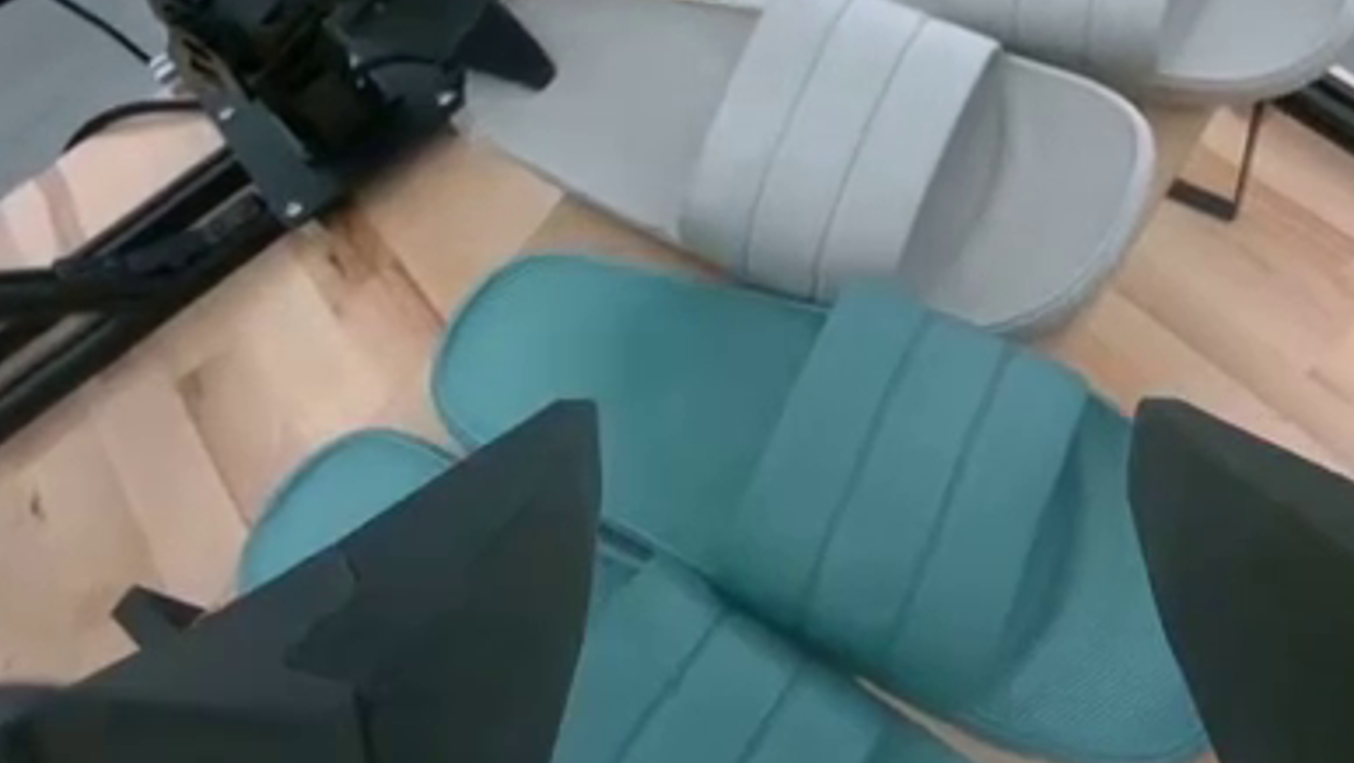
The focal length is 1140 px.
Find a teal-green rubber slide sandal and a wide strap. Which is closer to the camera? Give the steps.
Teal-green rubber slide sandal: at (865, 460), depth ≈ 29.7 cm
Wide strap: at (858, 75), depth ≈ 35.4 cm
Depths: 29.7 < 35.4
Answer: teal-green rubber slide sandal
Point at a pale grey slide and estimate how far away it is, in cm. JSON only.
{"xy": [820, 134], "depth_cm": 35.1}
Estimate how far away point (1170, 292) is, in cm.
53.3
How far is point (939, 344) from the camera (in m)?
0.309
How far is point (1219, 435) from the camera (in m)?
0.096
